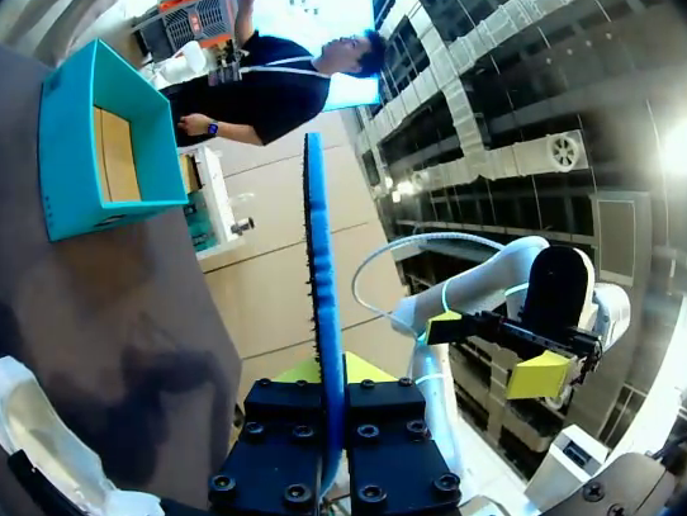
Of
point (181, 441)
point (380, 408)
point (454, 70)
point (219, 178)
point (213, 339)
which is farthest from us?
point (454, 70)

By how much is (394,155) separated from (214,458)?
7300 millimetres

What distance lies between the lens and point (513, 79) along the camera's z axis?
2.886 meters

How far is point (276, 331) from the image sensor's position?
7.193 ft

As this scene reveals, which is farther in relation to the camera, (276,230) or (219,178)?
(276,230)

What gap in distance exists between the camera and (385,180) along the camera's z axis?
719.3 centimetres

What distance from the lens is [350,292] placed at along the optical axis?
2269mm

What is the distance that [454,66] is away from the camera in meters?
3.554

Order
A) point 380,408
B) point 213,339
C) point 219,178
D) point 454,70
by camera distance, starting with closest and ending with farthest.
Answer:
point 380,408, point 213,339, point 219,178, point 454,70

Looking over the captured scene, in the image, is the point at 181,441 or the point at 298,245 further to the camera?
the point at 298,245

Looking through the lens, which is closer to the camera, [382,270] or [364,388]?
[364,388]

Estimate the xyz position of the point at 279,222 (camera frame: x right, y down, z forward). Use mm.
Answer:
(-545, -301, 2227)

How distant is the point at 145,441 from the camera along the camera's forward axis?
285 mm

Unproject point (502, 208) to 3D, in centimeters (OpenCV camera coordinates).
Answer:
(298.6, -90.5, 433.4)

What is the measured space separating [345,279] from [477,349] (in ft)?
16.827

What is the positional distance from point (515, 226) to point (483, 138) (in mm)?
1673

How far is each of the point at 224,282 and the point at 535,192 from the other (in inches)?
180.52

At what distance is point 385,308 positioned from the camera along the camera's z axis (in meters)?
2.314

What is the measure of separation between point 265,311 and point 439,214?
5.194m

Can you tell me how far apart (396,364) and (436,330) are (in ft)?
7.854

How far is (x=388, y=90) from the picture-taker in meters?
5.894

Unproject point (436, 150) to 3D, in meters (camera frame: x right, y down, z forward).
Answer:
(2.045, -2.335, 5.270)

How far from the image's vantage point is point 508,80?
2.983 meters
